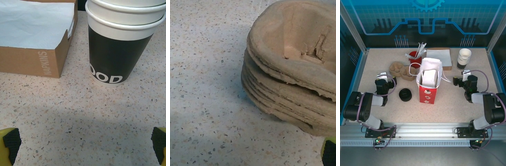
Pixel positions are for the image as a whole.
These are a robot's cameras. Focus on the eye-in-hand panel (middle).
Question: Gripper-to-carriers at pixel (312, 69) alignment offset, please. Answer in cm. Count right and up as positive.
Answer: [4.9, 2.8]

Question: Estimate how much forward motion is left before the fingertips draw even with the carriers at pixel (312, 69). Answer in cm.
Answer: 3.4

